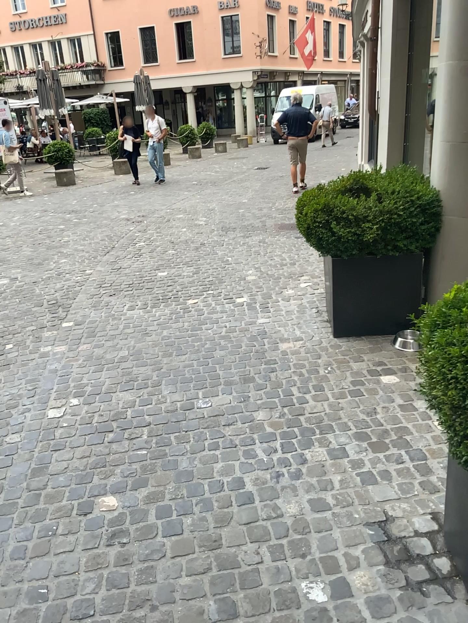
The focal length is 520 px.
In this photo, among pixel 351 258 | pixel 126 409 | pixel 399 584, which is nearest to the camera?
pixel 399 584

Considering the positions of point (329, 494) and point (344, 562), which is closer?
point (344, 562)

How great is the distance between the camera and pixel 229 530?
208cm

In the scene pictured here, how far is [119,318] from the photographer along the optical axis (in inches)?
177

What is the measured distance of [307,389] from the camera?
121 inches

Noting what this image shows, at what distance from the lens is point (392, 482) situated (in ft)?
7.40

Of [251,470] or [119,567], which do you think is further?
[251,470]

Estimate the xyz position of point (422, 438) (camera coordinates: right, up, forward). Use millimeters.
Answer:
(915, -648, 2520)

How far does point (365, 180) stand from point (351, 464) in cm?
202

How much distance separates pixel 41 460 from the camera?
2.66 metres

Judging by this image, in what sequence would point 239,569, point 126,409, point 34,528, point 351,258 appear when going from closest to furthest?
point 239,569 < point 34,528 < point 126,409 < point 351,258

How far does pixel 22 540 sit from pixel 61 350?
6.54ft

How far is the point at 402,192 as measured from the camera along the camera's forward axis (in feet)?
10.9

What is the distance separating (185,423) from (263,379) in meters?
0.62

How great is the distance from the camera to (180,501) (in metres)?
2.27

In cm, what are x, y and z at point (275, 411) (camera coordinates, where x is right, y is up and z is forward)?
(24, -59, 289)

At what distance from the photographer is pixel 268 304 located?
14.6 feet

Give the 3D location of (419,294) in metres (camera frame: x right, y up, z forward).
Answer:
(1.28, 0.07, 3.58)

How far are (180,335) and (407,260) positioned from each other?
174 centimetres

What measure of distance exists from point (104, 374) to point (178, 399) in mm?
679

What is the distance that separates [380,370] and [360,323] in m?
0.54

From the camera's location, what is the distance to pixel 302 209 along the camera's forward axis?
3568 mm

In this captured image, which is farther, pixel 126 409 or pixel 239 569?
pixel 126 409
